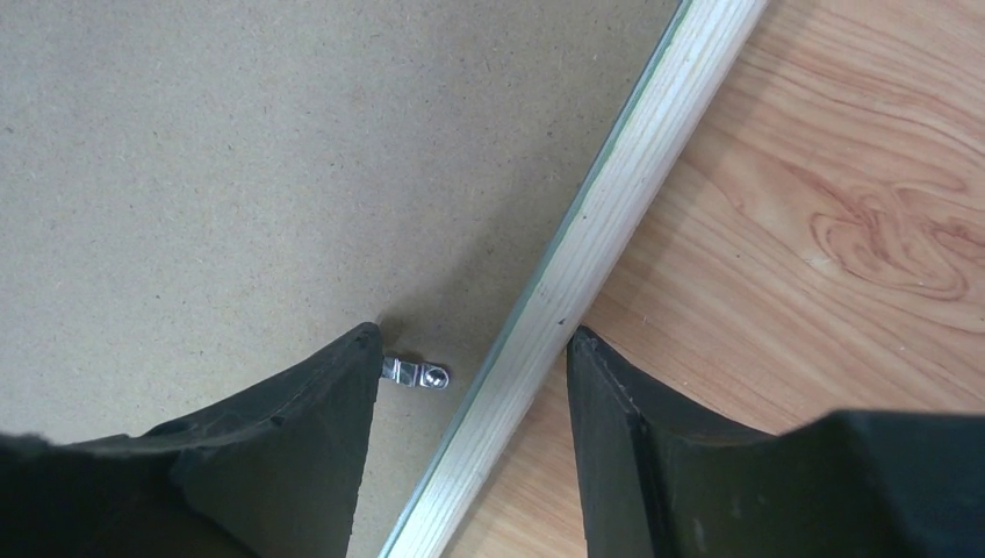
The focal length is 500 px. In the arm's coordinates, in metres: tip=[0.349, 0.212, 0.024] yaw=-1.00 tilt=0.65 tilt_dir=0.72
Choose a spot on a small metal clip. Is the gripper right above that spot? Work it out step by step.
Small metal clip: pixel (411, 374)
Spot straight below the gripper: (468, 333)
Offset right in the image ≈ -0.019 m
Offset up in the image ≈ -0.014 m
Image right, in the arm's axes = (cos(yaw), sin(yaw)) = (cos(-1.00), sin(-1.00)) = (0.540, -0.841)
Image up, in the arm's axes = (-sin(yaw), cos(yaw)) = (0.841, 0.540)
Move = offset right · image right + offset up · image up = -0.019 · (0.540, -0.841) + (-0.014) · (0.841, 0.540) = (-0.022, 0.008) m
New position = tip + move = (0.349, 0.212) + (-0.022, 0.008) = (0.327, 0.220) m
Length of the move = √((-0.022)² + 0.008²) = 0.023 m
Lined up (within 0.02 m)? 0.023 ≥ 0.02, so no
